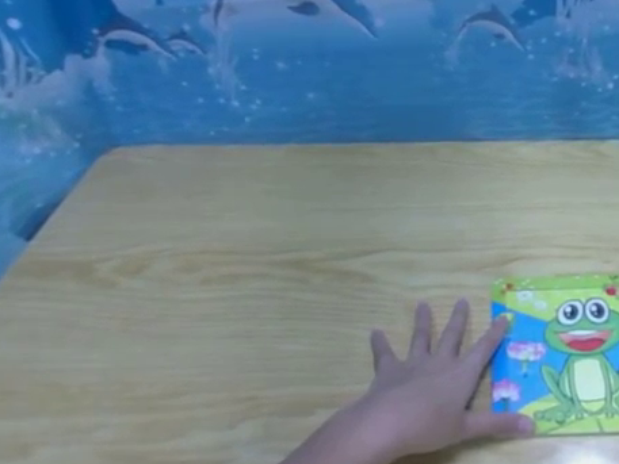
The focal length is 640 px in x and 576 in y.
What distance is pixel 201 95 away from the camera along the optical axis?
73.5 centimetres

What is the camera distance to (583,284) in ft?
1.694

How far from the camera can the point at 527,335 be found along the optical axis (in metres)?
0.498

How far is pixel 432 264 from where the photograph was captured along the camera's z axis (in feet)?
1.891

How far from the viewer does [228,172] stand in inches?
29.26

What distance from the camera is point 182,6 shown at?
2.199 feet

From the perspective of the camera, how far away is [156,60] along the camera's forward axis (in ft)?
2.365

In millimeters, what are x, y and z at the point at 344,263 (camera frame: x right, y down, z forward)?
(32, 32, 604)

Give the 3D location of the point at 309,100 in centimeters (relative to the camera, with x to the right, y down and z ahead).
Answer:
(-0.1, -15.5, 70.5)

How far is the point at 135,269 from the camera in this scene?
25.78 inches

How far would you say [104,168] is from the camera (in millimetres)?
780

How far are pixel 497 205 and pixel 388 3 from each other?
0.239 m

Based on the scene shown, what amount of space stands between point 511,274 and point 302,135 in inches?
12.32

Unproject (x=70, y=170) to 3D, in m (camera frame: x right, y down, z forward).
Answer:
(-0.237, -0.074, 0.768)
